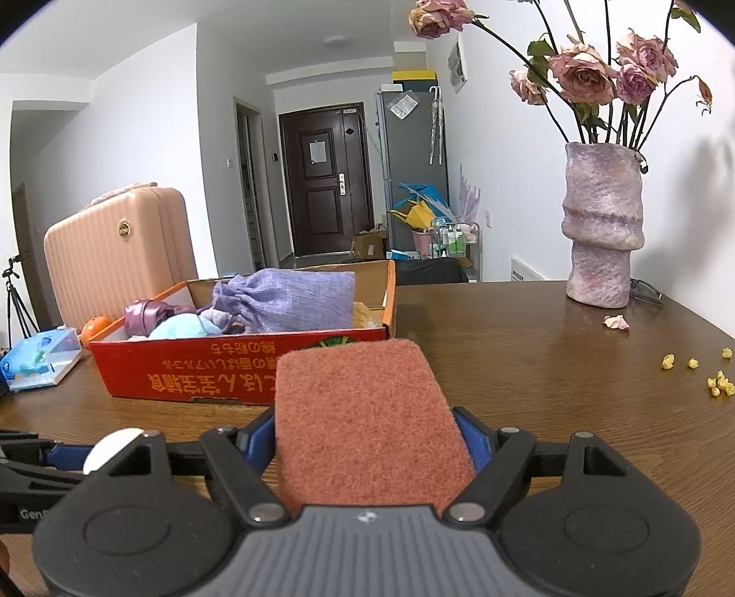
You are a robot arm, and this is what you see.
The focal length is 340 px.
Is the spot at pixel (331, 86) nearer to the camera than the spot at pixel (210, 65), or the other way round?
The spot at pixel (210, 65).

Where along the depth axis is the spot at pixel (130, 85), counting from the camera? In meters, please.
Around 1.89 m.

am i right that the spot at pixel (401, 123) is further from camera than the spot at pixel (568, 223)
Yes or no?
Yes.

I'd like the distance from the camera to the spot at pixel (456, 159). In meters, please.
Around 2.27 m.

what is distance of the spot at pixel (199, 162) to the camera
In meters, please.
Around 2.26 m.

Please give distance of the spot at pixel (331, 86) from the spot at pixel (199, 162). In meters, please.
Around 2.57 m.

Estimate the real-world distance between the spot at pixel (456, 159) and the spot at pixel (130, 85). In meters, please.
Around 2.98 m.

